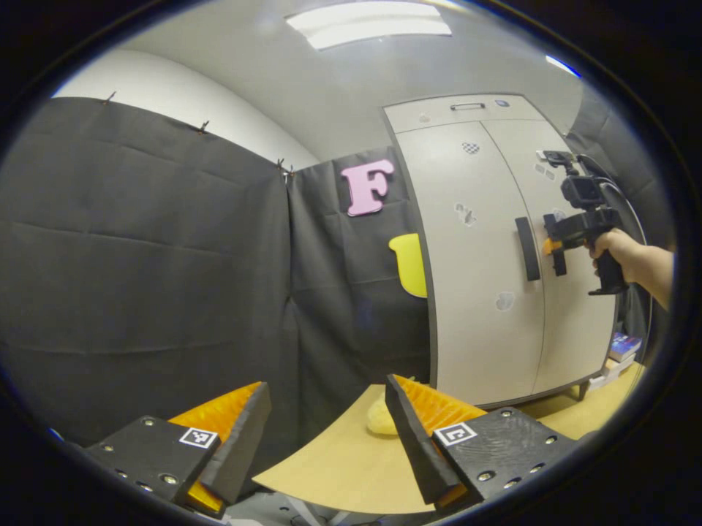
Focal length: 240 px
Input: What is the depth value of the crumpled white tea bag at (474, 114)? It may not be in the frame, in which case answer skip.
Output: skip
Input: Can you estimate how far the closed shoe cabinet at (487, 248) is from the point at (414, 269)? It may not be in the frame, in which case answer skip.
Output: The straight-line distance between the point at (414, 269) and the closed shoe cabinet at (487, 248) is 24.1 inches.
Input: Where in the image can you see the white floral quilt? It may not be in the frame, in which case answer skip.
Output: skip
